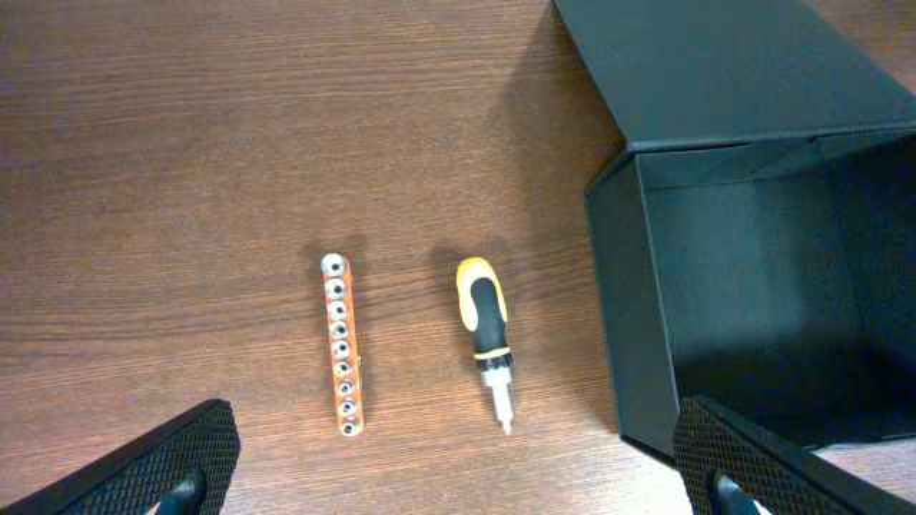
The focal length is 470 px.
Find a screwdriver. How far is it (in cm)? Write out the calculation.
Location: (481, 302)
Edges: (474, 258), (502, 426)
Size in the image = √((502 − 474)² + (426 − 258)²) = 170 px
Real size ≈ 11.6 cm
Distance = focal length × real size ÷ size in the image = 470 × 11.6 ÷ 170 = 32.1 cm
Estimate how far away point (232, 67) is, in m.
0.351
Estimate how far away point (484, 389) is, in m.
0.324
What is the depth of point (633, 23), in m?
0.350
